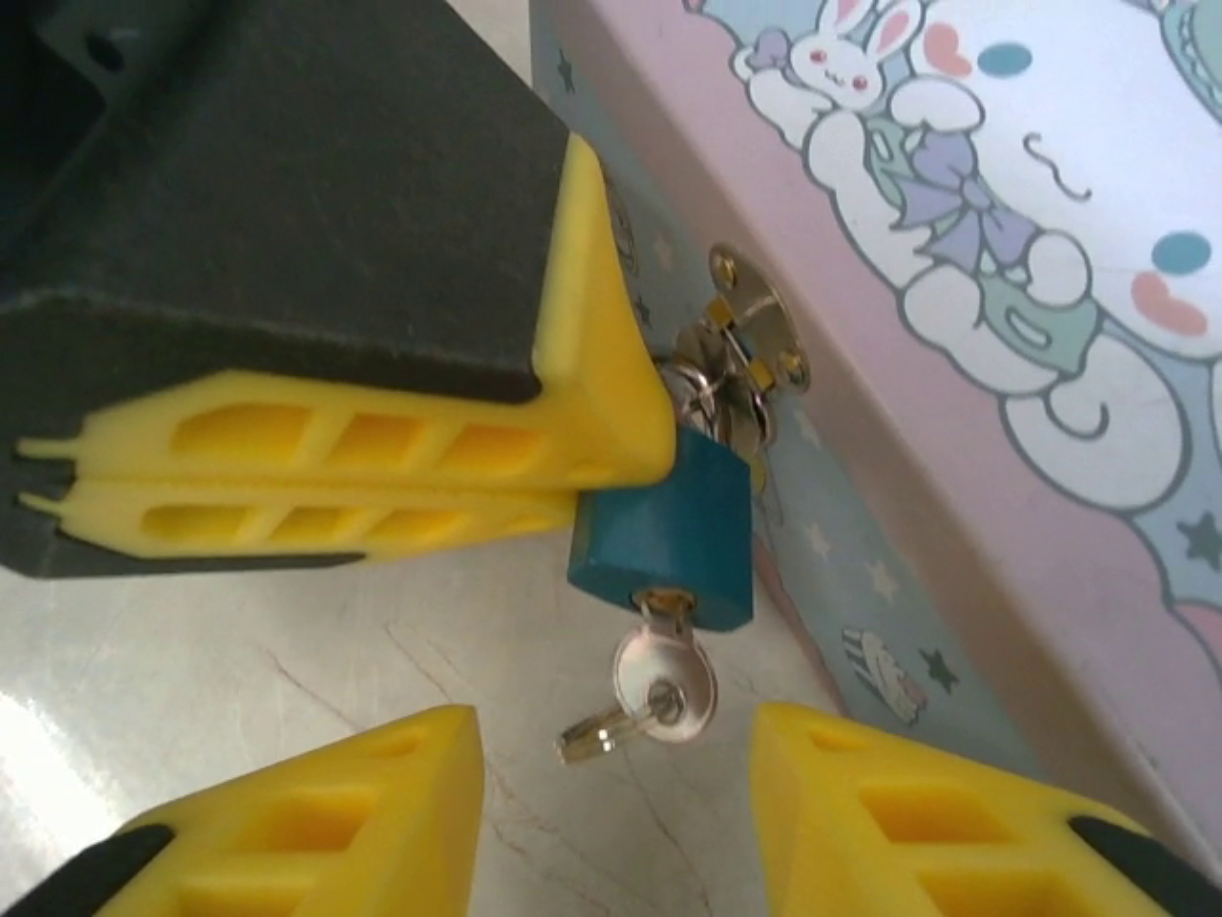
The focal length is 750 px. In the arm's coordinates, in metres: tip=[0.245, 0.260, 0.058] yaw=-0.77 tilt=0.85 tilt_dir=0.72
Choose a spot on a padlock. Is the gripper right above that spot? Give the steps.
Padlock: pixel (669, 533)
Where the gripper would land: (590, 753)
Error right in the picture ~ 0.006 m
Error up in the picture ~ 0.024 m
Picture right, in the arm's axes = (cos(yaw), sin(yaw)) = (cos(-0.77), sin(-0.77)) = (0.718, -0.696)
Picture up, in the arm's axes = (-sin(yaw), cos(yaw)) = (0.696, 0.718)
Move = error right * picture right + error up * picture up = 0.006 * (0.718, -0.696) + 0.024 * (0.696, 0.718) = (0.021, 0.013) m
Target = tip + move = (0.245, 0.260) + (0.021, 0.013) = (0.266, 0.273) m
Distance to move = sqrt(0.021**2 + 0.013**2) = 0.025 m
Lined up (within 0.02 m)? 0.025 >= 0.02, so no
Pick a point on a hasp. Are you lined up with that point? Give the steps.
Hasp: pixel (755, 316)
Where the gripper would land: (590, 753)
Error right in the picture ~ 0.018 m
Error up in the picture ~ 0.053 m
Picture right, in the arm's axes = (cos(yaw), sin(yaw)) = (cos(-0.77), sin(-0.77)) = (0.718, -0.696)
Picture up, in the arm's axes = (-sin(yaw), cos(yaw)) = (0.696, 0.718)
Move = error right * picture right + error up * picture up = 0.018 * (0.718, -0.696) + 0.053 * (0.696, 0.718) = (0.050, 0.026) m
Target = tip + move = (0.245, 0.260) + (0.050, 0.026) = (0.295, 0.286) m
Distance to move = sqrt(0.050**2 + 0.026**2) = 0.056 m
Lined up (within 0.02 m)? 0.056 >= 0.02, so no
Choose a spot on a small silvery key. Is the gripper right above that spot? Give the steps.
Small silvery key: pixel (663, 684)
Where the gripper would land: (590, 753)
Error right in the picture ~ 0.006 m
Error up in the picture ~ 0.008 m
Picture right, in the arm's axes = (cos(yaw), sin(yaw)) = (cos(-0.77), sin(-0.77)) = (0.718, -0.696)
Picture up, in the arm's axes = (-sin(yaw), cos(yaw)) = (0.696, 0.718)
Move = error right * picture right + error up * picture up = 0.006 * (0.718, -0.696) + 0.008 * (0.696, 0.718) = (0.010, 0.002) m
Target = tip + move = (0.245, 0.260) + (0.010, 0.002) = (0.255, 0.262) m
Distance to move = sqrt(0.010**2 + 0.002**2) = 0.010 m
Lined up (within 0.02 m)? 0.010 < 0.02, so yes
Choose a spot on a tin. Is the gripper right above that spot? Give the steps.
Tin: pixel (993, 230)
Where the gripper would land: (590, 753)
Error right in the picture ~ 0.045 m
Error up in the picture ~ 0.058 m
Picture right, in the arm's axes = (cos(yaw), sin(yaw)) = (cos(-0.77), sin(-0.77)) = (0.718, -0.696)
Picture up, in the arm's axes = (-sin(yaw), cos(yaw)) = (0.696, 0.718)
Move = error right * picture right + error up * picture up = 0.045 * (0.718, -0.696) + 0.058 * (0.696, 0.718) = (0.073, 0.010) m
Target = tip + move = (0.245, 0.260) + (0.073, 0.010) = (0.318, 0.270) m
Distance to move = sqrt(0.073**2 + 0.010**2) = 0.074 m
Lined up (within 0.02 m)? 0.074 >= 0.02, so no
